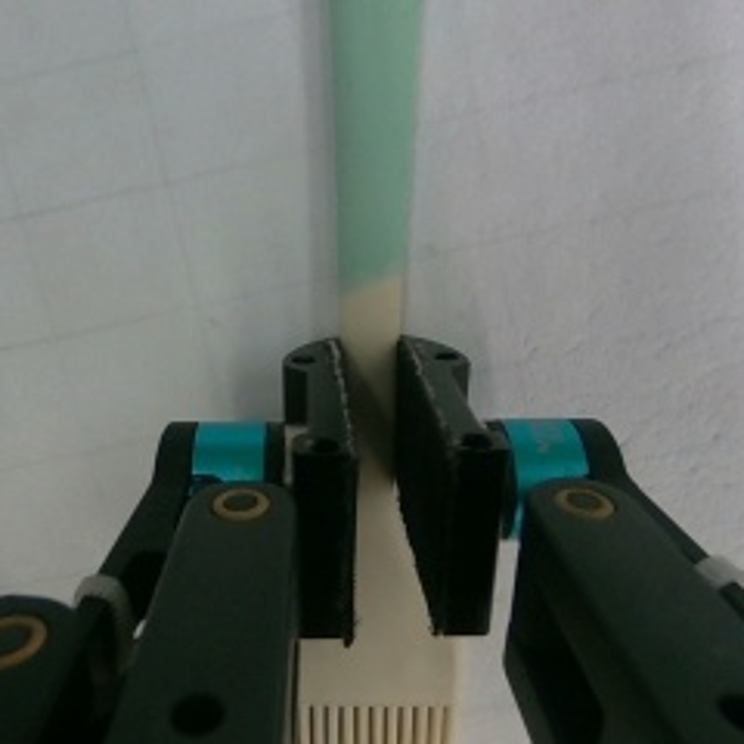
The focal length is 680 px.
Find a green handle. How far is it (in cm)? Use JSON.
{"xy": [376, 141], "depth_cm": 10.0}
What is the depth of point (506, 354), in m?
0.107
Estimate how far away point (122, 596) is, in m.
0.065
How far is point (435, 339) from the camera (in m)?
0.105
